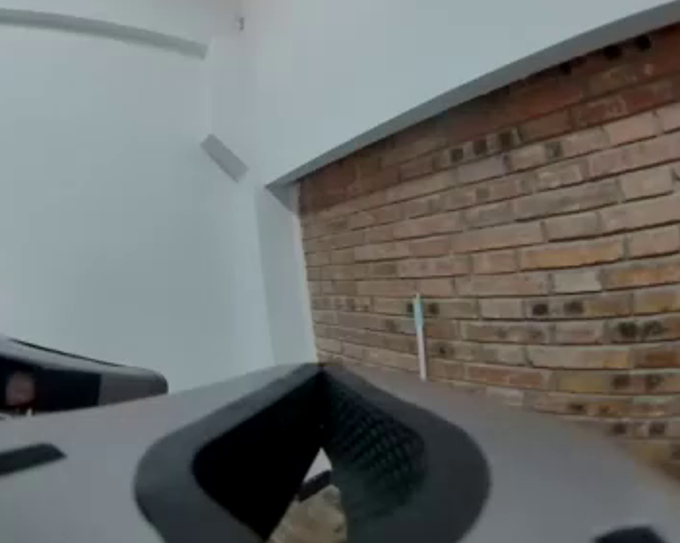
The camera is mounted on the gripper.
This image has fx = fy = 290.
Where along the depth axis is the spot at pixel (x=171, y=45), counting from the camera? 93.7 cm
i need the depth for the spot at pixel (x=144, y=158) 91.2 cm
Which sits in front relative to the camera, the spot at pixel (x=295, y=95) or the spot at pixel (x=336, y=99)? The spot at pixel (x=336, y=99)
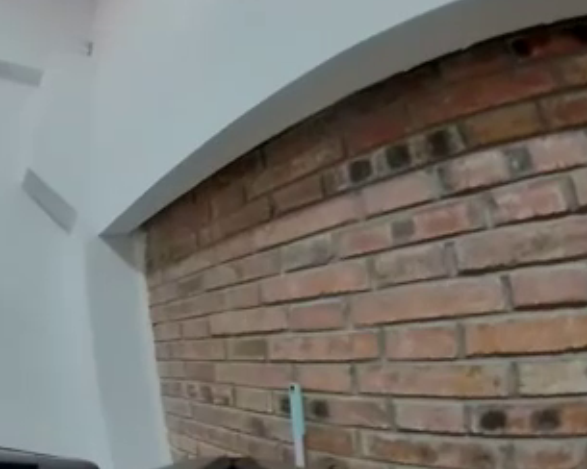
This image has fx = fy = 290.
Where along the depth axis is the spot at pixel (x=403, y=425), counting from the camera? 39.1 cm
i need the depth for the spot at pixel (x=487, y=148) 40.9 cm
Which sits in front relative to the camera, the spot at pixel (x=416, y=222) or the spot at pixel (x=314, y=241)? The spot at pixel (x=416, y=222)
